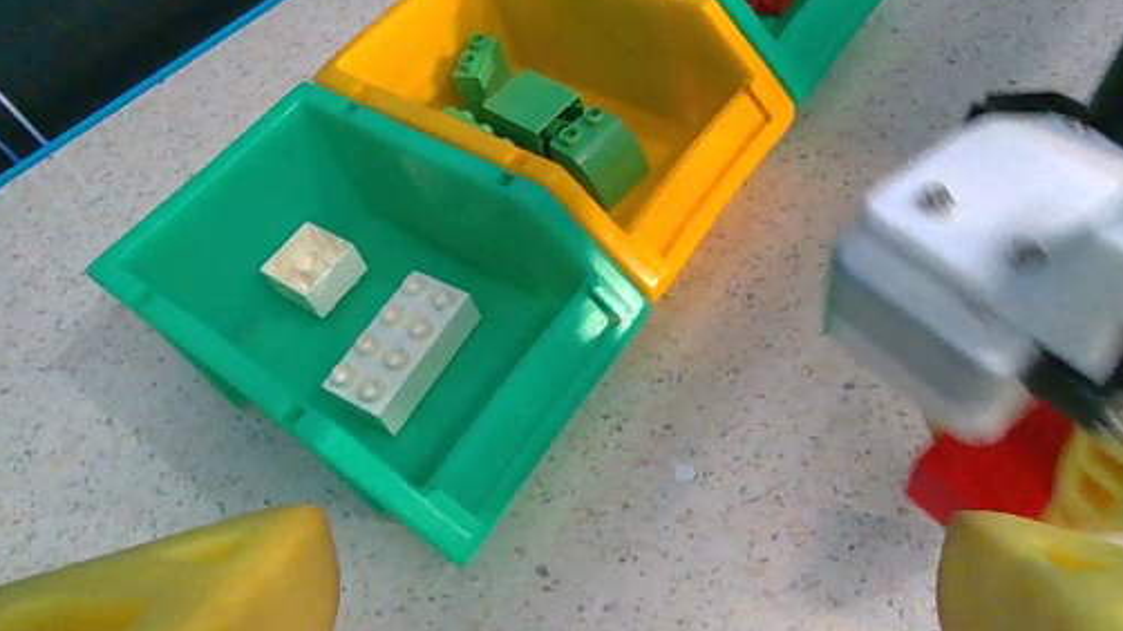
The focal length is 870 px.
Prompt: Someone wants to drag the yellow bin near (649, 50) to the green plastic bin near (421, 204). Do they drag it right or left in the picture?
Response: left

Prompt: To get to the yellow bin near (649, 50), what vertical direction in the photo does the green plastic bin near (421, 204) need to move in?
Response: up

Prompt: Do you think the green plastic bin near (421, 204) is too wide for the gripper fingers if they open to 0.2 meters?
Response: No

